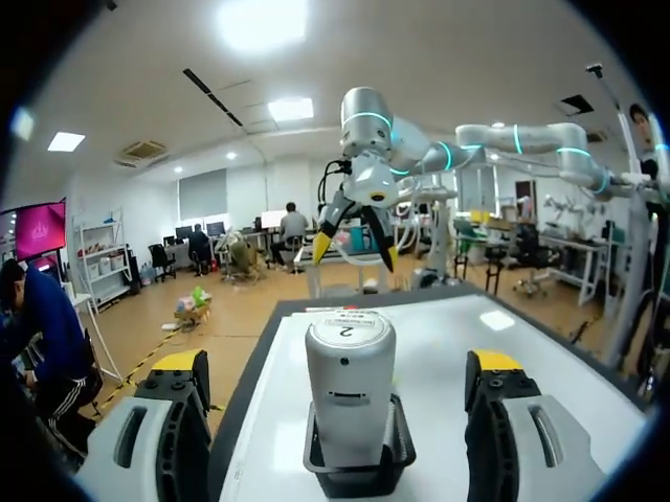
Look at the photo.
(1) From this vantage point, how far off is the spot at pixel <384, 71>?
1. 1.75 m 2. 1.23 m 3. 0.86 m 4. 2.51 m
Solution: 1. 1.75 m
(2) Can you tell how far the spot at pixel <354, 162> is from the camera?
1. 0.35 m 2. 0.60 m
Solution: 1. 0.35 m
(3) If you stretched a string from the spot at pixel <354, 162> straight to the spot at pixel <207, 134>, how long would it be?
1. 8.17 m 2. 3.84 m
Solution: 2. 3.84 m
(4) Guess how far the spot at pixel <429, 86> is from the lens.
1. 1.95 m 2. 1.33 m
Solution: 1. 1.95 m
(5) Which is nearest the camera out of the spot at pixel <284, 433> and the spot at pixel <253, 263>?
1. the spot at pixel <253, 263> 2. the spot at pixel <284, 433>
Solution: 2. the spot at pixel <284, 433>
(6) Measure how much further back the spot at pixel <178, 265> is relative to the spot at pixel <207, 134>.
1. 0.66 m 2. 0.45 m 3. 1.44 m 4. 0.98 m
Solution: 3. 1.44 m
(7) I want to know how far the spot at pixel <253, 263> is from the spot at pixel <429, 86>.
1. 8.13 m 2. 3.71 m 3. 17.83 m 4. 39.09 m
Solution: 2. 3.71 m
